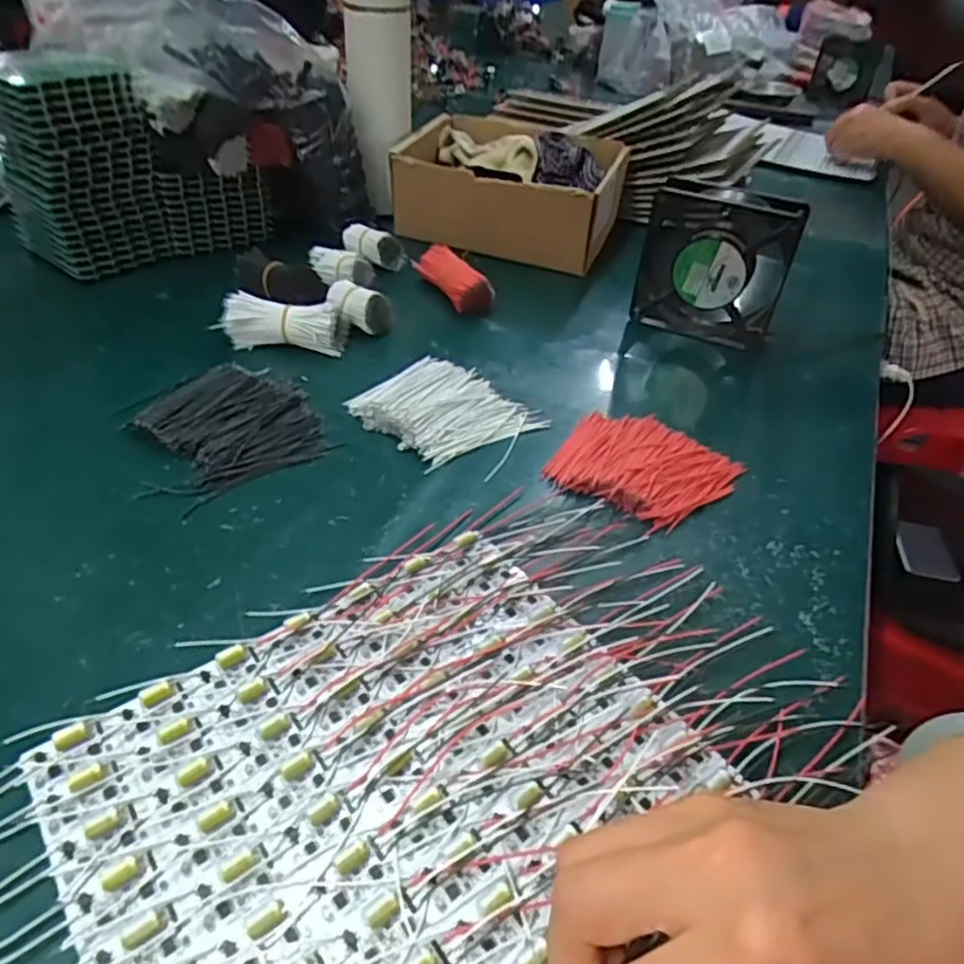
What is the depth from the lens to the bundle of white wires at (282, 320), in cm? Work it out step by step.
Edges: (221, 316), (348, 335)
Physical size parallel to the image plane ≈ 10.1 cm
Apparent size = √((348 - 221)² + (335 - 316)²) = 128 px
Focal length ≈ 680 px
Distance = focal length · physical size / apparent size = 680 · 10.1 / 128 = 53.7 cm
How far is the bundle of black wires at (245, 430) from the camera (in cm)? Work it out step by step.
Edges: (145, 496), (320, 417)
Physical size parallel to the image plane ≈ 12.8 cm
Apparent size = √((320 - 145)² + (496 - 417)²) = 192 px
Distance = focal length · physical size / apparent size = 680 · 12.8 / 192 = 45.3 cm
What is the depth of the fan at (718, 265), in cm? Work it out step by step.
Edges: (742, 189), (704, 342)
Physical size parallel to the image plane ≈ 13.3 cm
Apparent size = √((742 - 704)² + (342 - 189)²) = 158 px
Distance = focal length · physical size / apparent size = 680 · 13.3 / 158 = 57.2 cm
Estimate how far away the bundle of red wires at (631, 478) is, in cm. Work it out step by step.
Edges: (574, 427), (729, 494)
Physical size parallel to the image plane ≈ 11.3 cm
Apparent size = √((729 - 574)² + (494 - 427)²) = 169 px
Distance = focal length · physical size / apparent size = 680 · 11.3 / 169 = 45.5 cm
